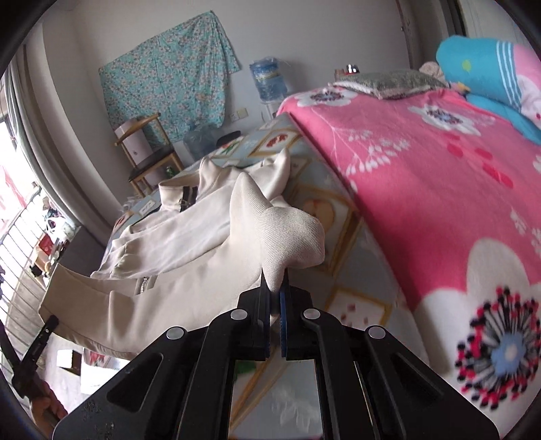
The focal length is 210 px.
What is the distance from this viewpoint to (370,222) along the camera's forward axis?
0.892 feet

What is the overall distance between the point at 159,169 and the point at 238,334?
2.028 meters

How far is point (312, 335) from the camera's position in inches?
2.82

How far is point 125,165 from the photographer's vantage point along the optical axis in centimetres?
153.5

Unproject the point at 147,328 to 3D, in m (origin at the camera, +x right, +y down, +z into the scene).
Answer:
(-0.163, 0.135, 0.202)

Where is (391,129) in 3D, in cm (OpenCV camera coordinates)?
(25.7, -20.7, 38.1)

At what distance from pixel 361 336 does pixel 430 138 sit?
0.449 meters

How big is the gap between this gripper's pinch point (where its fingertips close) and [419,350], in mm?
158

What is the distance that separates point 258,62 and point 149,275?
1.767m

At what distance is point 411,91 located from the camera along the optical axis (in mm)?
551

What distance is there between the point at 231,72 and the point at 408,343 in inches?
81.11

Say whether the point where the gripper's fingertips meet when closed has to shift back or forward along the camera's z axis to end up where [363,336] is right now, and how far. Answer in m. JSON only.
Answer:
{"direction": "back", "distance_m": 0.061}

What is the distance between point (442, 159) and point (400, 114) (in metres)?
0.260

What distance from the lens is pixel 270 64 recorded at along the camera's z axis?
1348mm

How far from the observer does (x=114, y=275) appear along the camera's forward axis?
0.959 feet

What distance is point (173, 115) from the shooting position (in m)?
1.586

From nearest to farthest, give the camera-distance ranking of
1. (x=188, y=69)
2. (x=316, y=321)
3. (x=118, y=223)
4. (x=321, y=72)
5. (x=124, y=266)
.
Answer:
(x=316, y=321) < (x=124, y=266) < (x=118, y=223) < (x=188, y=69) < (x=321, y=72)

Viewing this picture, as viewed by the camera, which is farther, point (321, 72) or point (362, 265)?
point (321, 72)

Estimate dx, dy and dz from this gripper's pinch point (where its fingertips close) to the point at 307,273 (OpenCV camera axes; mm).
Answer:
(34, 20, 95)

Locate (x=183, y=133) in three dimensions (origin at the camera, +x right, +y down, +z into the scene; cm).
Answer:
(-89.4, -85.4, 172.2)

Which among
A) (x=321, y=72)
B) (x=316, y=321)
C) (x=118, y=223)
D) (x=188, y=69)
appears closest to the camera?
(x=316, y=321)

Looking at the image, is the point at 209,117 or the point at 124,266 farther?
the point at 209,117

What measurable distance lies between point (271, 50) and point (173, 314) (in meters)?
2.064

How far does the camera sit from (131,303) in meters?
0.227

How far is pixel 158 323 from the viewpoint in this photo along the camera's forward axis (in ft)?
0.678

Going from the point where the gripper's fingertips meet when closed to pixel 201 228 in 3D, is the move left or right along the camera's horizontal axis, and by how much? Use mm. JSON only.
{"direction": "left", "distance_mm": 125}

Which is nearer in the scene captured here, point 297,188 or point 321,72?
point 297,188
